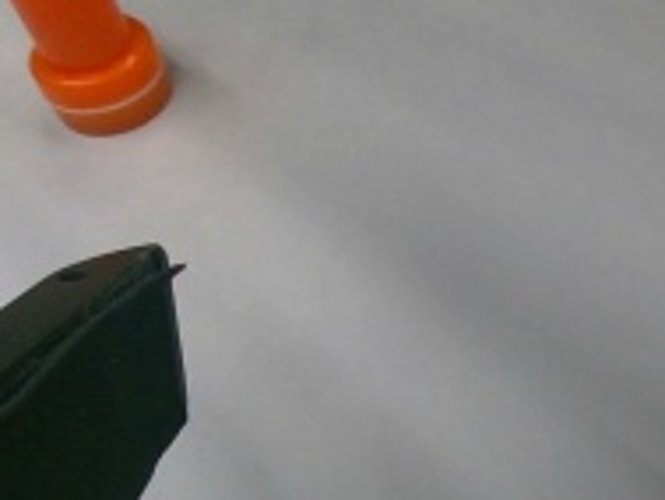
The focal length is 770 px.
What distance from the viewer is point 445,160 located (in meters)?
0.16

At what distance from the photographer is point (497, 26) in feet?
0.61

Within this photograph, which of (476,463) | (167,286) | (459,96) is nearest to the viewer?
(167,286)

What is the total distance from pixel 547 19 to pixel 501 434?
0.11m

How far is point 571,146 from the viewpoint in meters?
0.16

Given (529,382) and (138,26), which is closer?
(529,382)

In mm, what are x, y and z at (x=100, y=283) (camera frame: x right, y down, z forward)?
(-23, 3, 85)

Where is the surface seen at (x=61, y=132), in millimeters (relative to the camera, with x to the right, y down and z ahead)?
(-58, -26, 185)

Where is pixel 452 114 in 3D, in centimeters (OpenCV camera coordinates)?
(2.7, -3.1, 17.1)

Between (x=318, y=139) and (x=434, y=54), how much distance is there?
37mm

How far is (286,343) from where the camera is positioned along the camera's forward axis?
143 mm

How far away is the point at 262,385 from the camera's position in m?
0.14

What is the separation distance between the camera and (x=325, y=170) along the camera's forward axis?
6.56 inches

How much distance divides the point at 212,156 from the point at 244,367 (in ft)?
0.17

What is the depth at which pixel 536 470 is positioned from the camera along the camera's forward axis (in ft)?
0.40

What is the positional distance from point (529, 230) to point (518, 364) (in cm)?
3.0

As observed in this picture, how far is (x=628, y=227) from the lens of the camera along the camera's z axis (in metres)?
0.15

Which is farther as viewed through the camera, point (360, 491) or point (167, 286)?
point (360, 491)

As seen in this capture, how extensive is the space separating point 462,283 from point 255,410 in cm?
4.4

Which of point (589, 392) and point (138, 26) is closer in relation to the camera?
point (589, 392)

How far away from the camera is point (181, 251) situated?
6.27 inches

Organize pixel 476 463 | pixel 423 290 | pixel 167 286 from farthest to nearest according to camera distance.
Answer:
pixel 423 290 > pixel 476 463 > pixel 167 286
